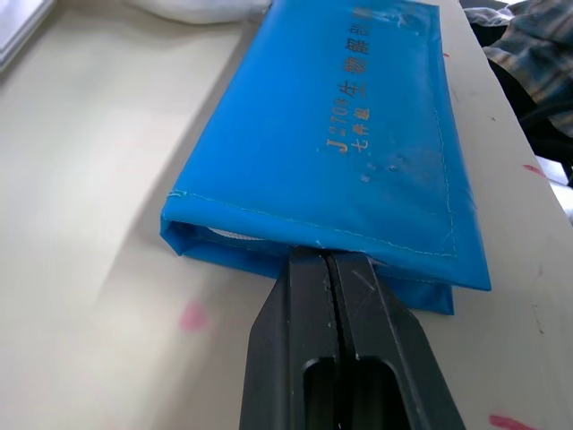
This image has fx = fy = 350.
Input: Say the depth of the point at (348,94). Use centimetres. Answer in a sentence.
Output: From the look of it, the point at (348,94) is 12.5 cm from the camera.
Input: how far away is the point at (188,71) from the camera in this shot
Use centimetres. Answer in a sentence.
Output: In this image, the depth of the point at (188,71) is roughly 15.7 cm.
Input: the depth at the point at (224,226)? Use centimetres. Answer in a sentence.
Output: In camera coordinates, the point at (224,226) has a depth of 8.7 cm.
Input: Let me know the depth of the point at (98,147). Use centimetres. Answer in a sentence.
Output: From the viewpoint of this photo, the point at (98,147) is 12.2 cm away.
